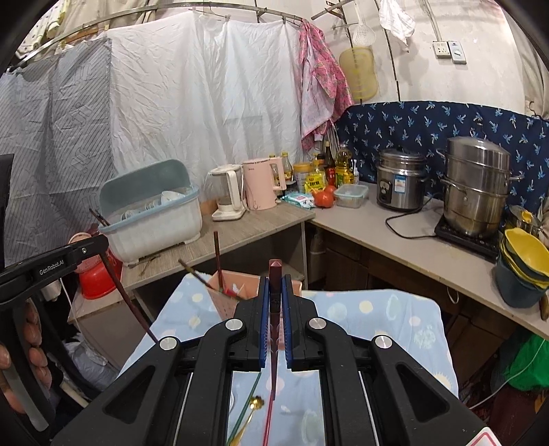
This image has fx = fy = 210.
How far from the camera would you say the point at (328,307) is?
46.6 centimetres
What's the z-distance of the point at (242,225) from the camera?
86.4 centimetres
How much distance separates the camera from the point at (131,139)?
71.6 centimetres
Tell me if the point at (222,132) is farther away than the point at (412,267).
yes
What depth would a depth sensor at the camera report for the point at (293,389)?
31.0 centimetres
Depth reading at the point at (307,190)?
111.3 centimetres
Distance between the point at (293,389) and the point at (131,139) please
104.6 centimetres
